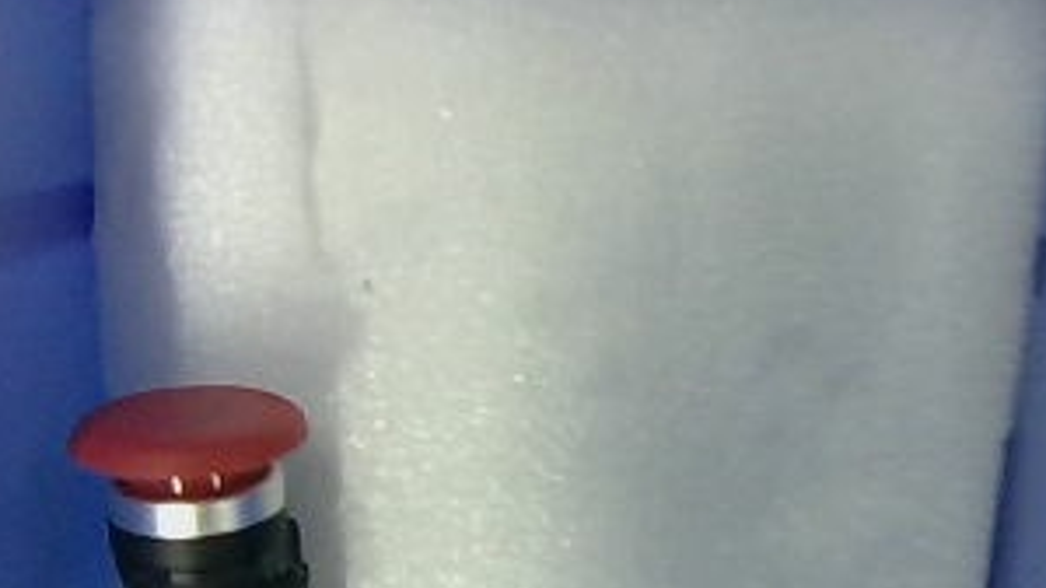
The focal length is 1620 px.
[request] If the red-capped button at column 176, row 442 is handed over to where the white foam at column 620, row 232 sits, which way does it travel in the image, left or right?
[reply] right
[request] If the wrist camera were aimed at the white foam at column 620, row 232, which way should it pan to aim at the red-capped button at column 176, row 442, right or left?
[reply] left
